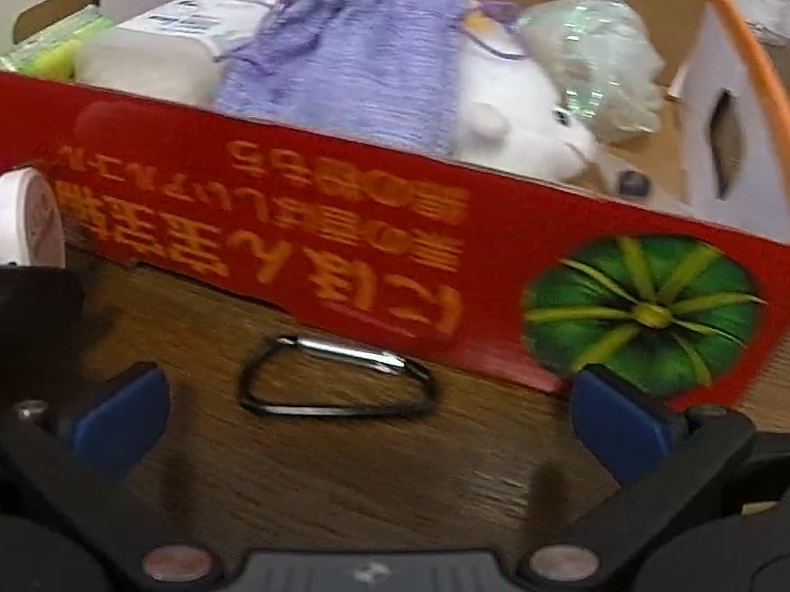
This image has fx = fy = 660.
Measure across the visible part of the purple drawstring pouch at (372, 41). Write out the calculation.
Physical size ≈ 7.2 cm
Edges: (265, 20), (457, 58)
Apparent size = √((457 − 265)² + (58 − 20)²) = 196 px
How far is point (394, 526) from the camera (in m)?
0.145
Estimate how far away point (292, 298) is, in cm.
18.7
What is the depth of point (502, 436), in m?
0.167
